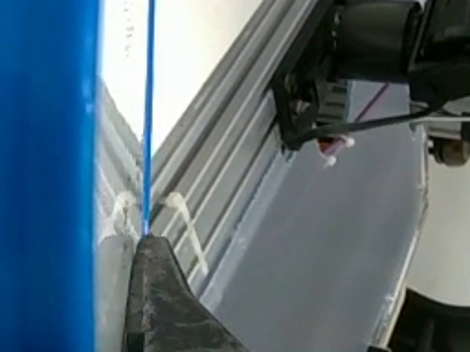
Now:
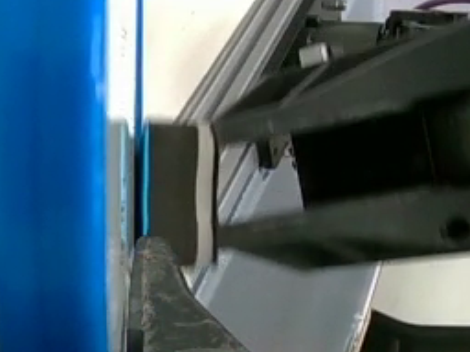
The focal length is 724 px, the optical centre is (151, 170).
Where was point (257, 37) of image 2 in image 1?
[282, 16]
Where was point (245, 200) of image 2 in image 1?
[266, 182]
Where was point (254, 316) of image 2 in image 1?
[275, 298]
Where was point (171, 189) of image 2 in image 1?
moved
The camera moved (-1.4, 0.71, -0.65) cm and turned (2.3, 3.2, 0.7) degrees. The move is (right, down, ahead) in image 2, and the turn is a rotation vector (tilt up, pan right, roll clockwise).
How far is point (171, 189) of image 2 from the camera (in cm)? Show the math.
Same point in image 1: it moved, so can't triangulate
Depth by eye: about 18.5 cm
